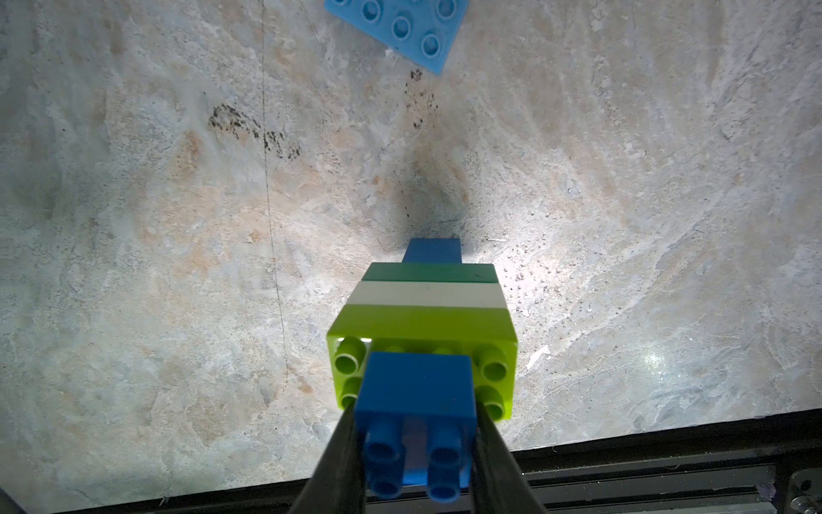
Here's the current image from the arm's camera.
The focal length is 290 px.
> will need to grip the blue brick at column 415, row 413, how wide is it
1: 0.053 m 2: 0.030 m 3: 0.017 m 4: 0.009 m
2
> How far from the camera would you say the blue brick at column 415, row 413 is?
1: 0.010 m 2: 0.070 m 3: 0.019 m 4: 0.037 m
2
